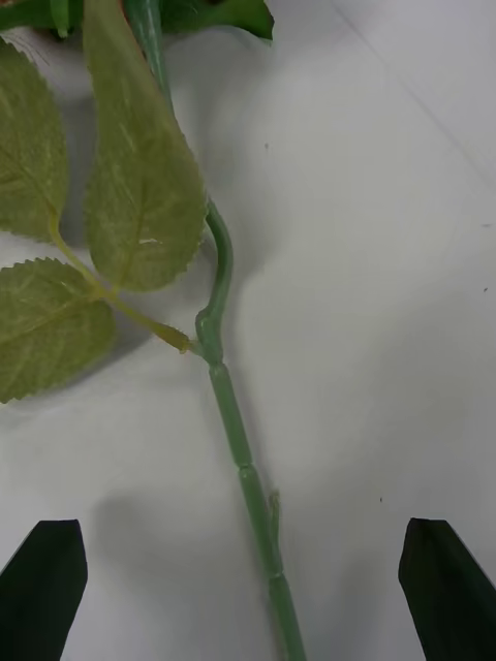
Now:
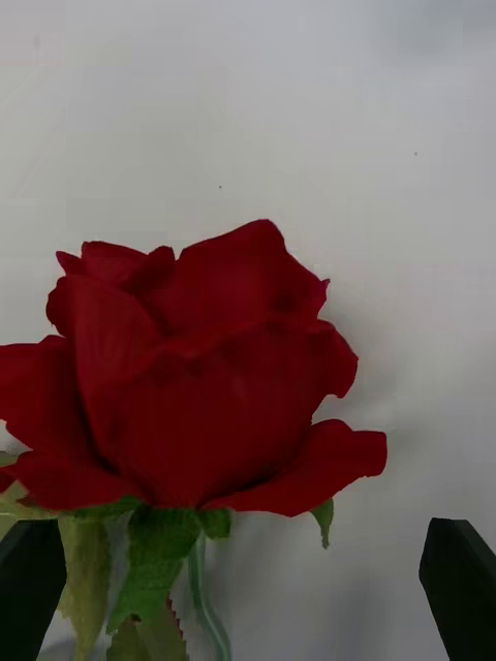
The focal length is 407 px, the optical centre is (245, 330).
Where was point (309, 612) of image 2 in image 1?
out of view
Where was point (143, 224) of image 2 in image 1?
out of view
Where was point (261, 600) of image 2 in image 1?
out of view
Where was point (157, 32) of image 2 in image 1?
out of view
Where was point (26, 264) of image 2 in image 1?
out of view
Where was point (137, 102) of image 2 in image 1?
out of view
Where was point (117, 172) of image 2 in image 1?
out of view
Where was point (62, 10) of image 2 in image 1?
out of view
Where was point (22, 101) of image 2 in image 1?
out of view
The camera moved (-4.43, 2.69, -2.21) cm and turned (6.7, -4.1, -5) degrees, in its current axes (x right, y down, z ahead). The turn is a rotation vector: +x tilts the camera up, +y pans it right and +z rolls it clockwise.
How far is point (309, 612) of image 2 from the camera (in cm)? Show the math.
Same point in image 1: out of view, so can't triangulate
Estimated depth ≈ 12.9 cm
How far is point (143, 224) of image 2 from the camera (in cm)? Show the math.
Same point in image 1: out of view, so can't triangulate
Estimated depth ≈ 14.3 cm
